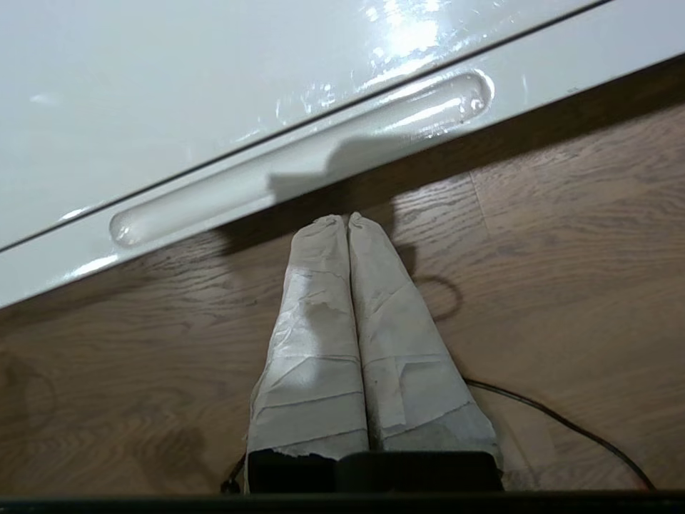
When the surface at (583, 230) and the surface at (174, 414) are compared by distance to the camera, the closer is the surface at (583, 230).
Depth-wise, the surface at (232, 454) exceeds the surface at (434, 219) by 0.120m.
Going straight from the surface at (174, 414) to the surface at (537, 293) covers 0.673m.
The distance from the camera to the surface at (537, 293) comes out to 0.722m.
